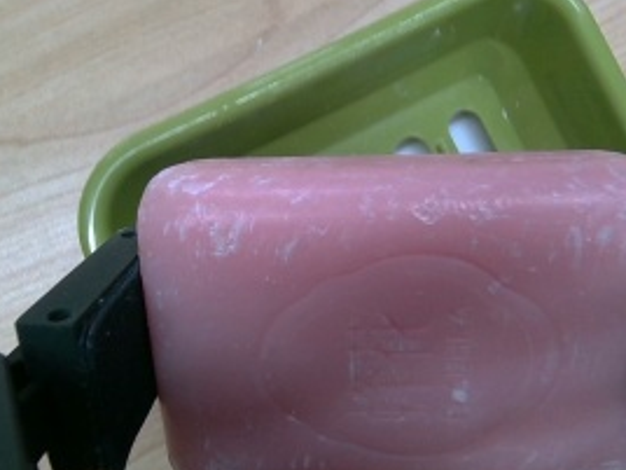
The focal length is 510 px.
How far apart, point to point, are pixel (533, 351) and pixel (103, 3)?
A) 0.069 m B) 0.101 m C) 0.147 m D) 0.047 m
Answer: C
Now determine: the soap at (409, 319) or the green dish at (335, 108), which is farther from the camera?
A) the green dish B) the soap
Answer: A
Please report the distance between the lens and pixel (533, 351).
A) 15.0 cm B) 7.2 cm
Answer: B
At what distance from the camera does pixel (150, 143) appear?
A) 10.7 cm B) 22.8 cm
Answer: A
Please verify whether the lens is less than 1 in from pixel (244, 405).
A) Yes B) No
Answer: B
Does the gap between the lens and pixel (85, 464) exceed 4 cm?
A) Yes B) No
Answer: A
